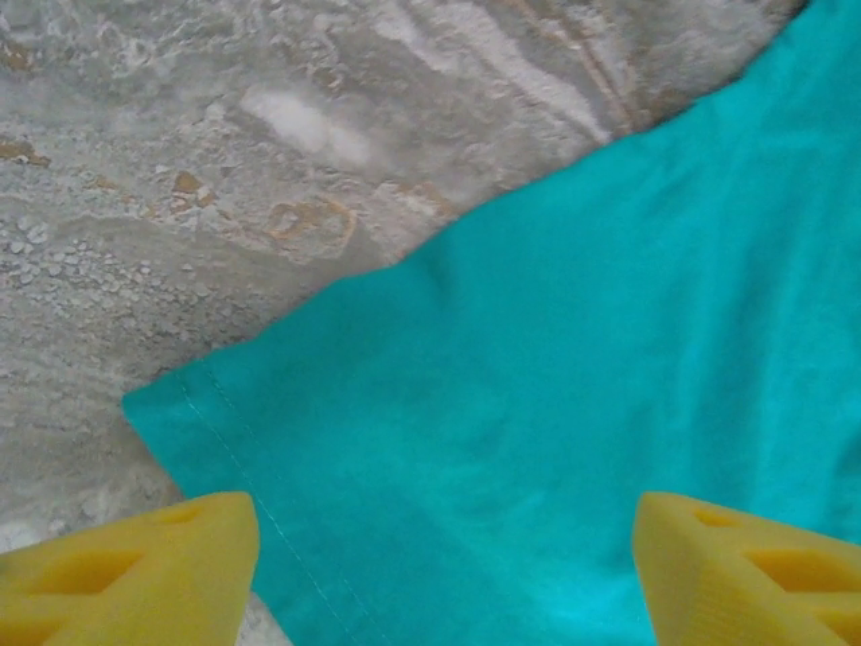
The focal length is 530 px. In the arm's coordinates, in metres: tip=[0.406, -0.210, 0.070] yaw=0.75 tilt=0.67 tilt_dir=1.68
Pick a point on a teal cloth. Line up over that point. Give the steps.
Teal cloth: at (447, 436)
Going straight down, the gripper lands at: (371, 475)
Gap right in the picture ≈ 0.020 m
Gap up in the picture ≈ 0.008 m
Picture right, in the arm's axes = (cos(yaw), sin(yaw)) = (cos(0.75), sin(0.75)) = (0.732, 0.682)
Picture up, in the arm's axes = (-sin(yaw), cos(yaw)) = (-0.682, 0.732)
Move = gap right × picture right + gap up × picture up = 0.020 × (0.732, 0.682) + 0.008 × (-0.682, 0.732) = (0.009, 0.019) m
Target = tip + move = (0.406, -0.210) + (0.009, 0.019) = (0.415, -0.191) m
Length of the move = √(0.009² + 0.019²) = 0.021 m
Lined up to begin with (within 0.02 m)? 0.021 ≥ 0.02, so no
